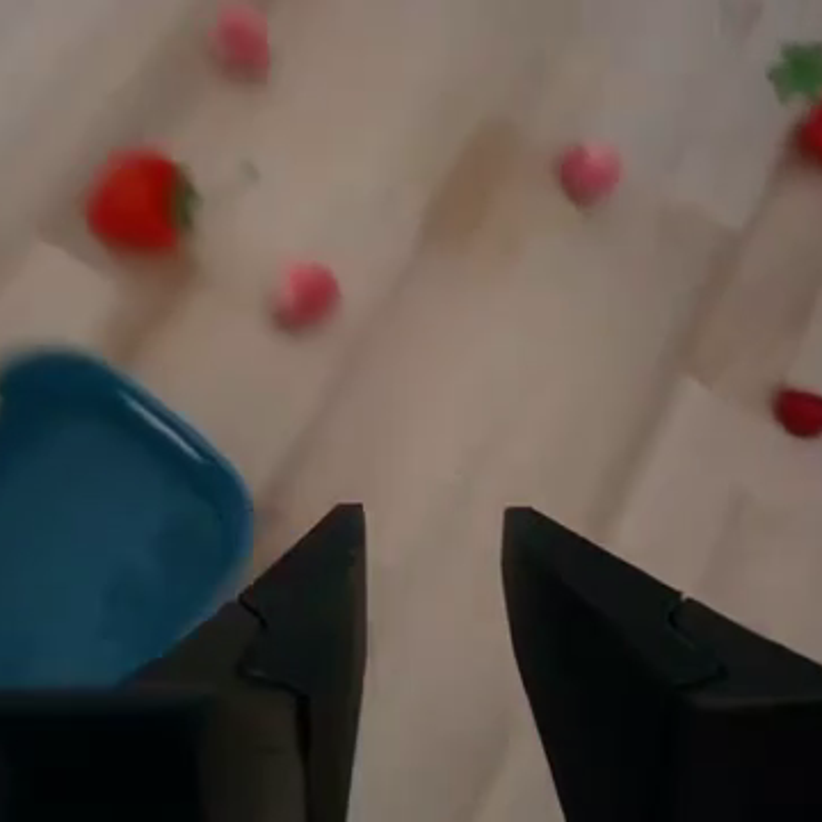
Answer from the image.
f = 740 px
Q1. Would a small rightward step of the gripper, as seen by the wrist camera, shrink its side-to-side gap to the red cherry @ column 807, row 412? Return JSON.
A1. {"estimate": "yes"}

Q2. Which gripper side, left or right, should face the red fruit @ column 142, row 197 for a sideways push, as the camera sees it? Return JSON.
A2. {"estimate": "left"}

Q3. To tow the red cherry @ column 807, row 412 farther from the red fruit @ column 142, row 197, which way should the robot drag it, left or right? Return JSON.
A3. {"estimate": "right"}

